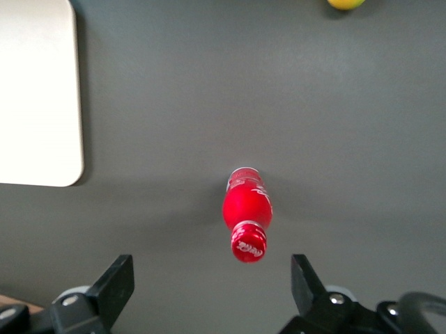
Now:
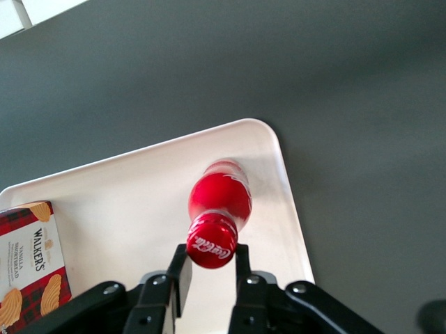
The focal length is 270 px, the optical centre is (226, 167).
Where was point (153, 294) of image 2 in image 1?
on the gripper
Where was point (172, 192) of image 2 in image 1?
out of view
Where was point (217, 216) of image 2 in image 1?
moved
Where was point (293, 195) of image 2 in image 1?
[78, 70]
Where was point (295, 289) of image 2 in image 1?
on the gripper
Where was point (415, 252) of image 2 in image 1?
[163, 149]
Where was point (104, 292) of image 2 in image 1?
on the gripper
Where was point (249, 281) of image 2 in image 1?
on the gripper
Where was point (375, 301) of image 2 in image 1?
[123, 181]
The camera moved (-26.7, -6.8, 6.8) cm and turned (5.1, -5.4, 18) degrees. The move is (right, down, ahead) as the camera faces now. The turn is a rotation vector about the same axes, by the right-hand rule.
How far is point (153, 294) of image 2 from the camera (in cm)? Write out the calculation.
In image 1: it moves with the camera, so can't triangulate
Depth ≈ 10.1 cm
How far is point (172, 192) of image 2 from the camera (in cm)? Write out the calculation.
In image 1: out of view, so can't triangulate
Depth ≈ 32.4 cm
